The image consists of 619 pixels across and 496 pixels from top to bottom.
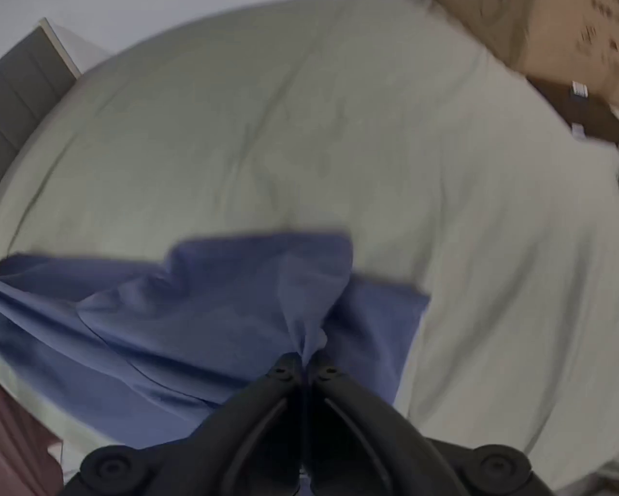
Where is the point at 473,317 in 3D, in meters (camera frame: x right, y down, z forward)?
(0.128, 0.054, 0.185)

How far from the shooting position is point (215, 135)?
0.322 m

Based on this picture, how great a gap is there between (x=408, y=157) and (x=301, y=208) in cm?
12.5

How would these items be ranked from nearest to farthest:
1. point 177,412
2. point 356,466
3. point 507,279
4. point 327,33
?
point 356,466 < point 177,412 < point 507,279 < point 327,33

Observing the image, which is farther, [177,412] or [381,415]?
[177,412]

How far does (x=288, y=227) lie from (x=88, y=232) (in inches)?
10.87

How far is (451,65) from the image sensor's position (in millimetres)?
346

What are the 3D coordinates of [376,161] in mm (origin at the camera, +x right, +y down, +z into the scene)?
(69, -88, 265)

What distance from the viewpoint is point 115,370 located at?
0.189 meters

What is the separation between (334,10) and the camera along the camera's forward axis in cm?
52.3

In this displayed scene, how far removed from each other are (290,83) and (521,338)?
1.358ft

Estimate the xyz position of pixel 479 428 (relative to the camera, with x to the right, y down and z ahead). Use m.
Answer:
(0.124, 0.131, 0.147)

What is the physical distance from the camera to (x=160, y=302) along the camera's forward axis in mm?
211

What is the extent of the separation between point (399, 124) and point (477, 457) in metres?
0.316

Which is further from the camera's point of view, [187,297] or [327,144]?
[327,144]

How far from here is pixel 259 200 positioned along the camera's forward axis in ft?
0.856

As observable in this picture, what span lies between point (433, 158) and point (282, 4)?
30.03 inches

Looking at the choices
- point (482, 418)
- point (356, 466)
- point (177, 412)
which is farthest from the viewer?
point (177, 412)

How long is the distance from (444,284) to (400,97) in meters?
0.252

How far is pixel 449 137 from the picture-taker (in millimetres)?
271

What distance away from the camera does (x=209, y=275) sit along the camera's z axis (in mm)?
224

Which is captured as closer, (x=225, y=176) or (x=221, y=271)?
(x=221, y=271)

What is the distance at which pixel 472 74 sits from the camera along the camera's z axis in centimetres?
33.1
